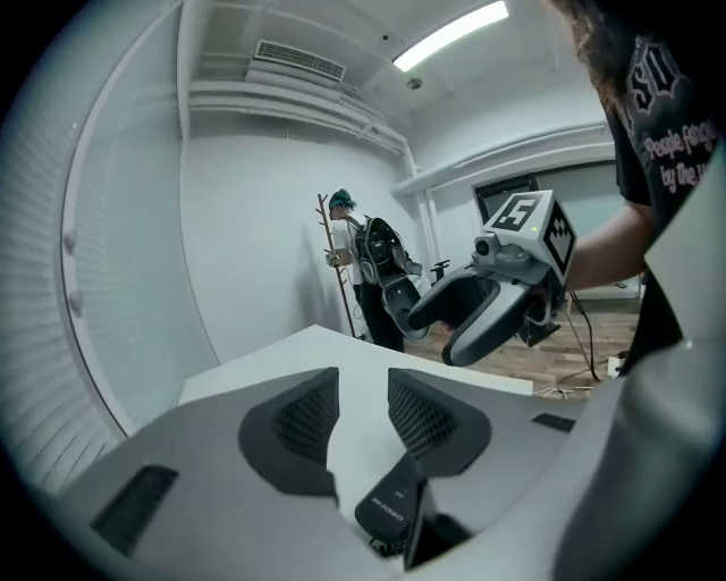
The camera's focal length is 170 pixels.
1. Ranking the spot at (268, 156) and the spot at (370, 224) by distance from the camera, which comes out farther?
spot at (268, 156)
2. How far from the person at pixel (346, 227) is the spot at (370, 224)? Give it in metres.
0.20
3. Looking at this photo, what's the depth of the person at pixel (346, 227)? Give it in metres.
1.20
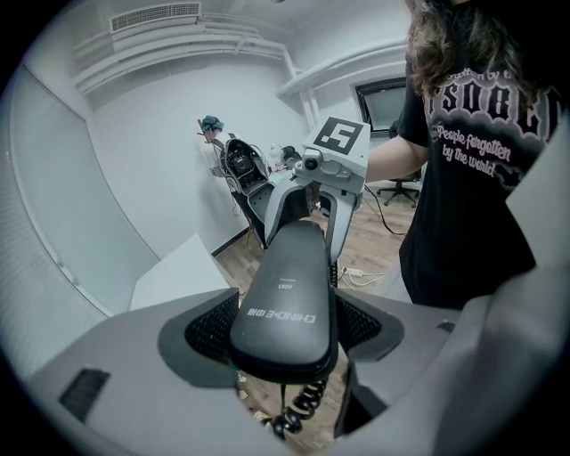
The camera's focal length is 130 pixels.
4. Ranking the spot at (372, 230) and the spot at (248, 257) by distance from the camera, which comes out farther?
spot at (248, 257)
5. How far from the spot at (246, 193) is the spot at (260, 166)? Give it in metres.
0.29
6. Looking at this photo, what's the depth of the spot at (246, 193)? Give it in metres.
1.09
